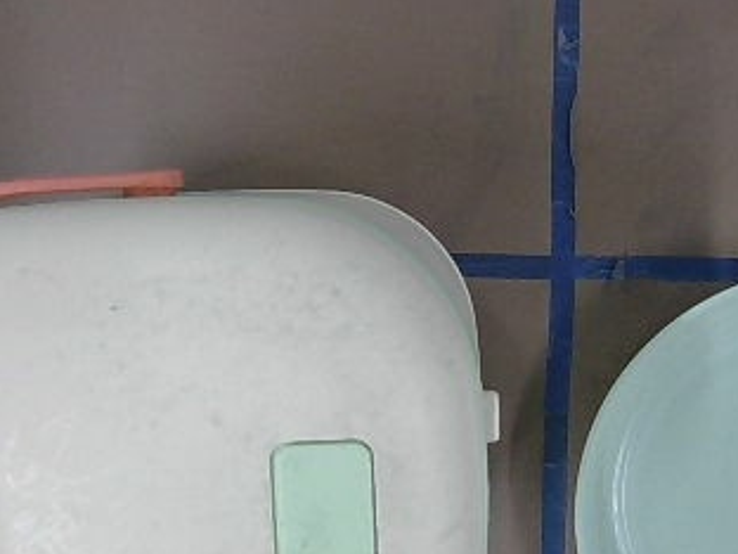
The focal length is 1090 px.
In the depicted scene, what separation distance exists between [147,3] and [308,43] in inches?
2.70

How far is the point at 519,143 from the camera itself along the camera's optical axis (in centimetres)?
44.6

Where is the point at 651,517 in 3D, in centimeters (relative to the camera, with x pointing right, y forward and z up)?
(11.6, 44.4, -9.9)

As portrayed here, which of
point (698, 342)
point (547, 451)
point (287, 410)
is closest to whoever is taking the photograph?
point (287, 410)

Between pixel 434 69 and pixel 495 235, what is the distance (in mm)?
73

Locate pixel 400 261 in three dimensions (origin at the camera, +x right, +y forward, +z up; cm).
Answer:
(0.9, 29.9, 0.4)

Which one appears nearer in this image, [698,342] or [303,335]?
[303,335]

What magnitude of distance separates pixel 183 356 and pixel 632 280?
22.6 centimetres

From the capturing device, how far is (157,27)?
45.9 cm

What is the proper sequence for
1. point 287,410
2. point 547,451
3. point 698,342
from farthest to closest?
1. point 547,451
2. point 698,342
3. point 287,410

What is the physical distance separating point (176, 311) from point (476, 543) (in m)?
0.103

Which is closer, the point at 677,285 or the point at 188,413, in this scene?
the point at 188,413

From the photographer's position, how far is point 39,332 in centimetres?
28.7

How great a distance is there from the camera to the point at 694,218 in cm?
44.0

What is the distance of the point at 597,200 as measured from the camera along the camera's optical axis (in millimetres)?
444

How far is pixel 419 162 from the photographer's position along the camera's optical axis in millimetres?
452

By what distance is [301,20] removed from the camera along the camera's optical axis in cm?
45.1

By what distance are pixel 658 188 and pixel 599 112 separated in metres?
0.040

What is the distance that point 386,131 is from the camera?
17.80 inches

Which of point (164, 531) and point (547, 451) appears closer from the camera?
point (164, 531)

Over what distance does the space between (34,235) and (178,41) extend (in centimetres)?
18.6

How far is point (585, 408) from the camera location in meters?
0.457

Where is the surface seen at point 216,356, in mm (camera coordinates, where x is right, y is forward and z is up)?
(-39, 285, -20)
